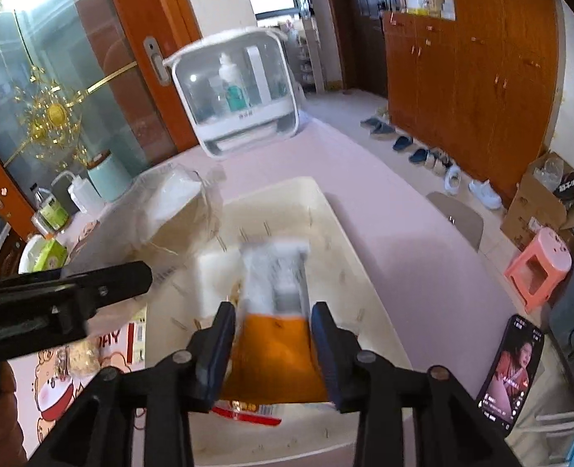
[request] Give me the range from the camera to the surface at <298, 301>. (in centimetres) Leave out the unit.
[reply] 12.4
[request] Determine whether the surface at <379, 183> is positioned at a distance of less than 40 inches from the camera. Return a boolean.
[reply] True
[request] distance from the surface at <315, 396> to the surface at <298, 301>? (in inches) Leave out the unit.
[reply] 1.9
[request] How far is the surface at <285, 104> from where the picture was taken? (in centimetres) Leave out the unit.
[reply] 54.1
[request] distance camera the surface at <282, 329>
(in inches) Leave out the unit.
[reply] 4.3
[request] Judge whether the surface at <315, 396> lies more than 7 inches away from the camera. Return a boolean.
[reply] False
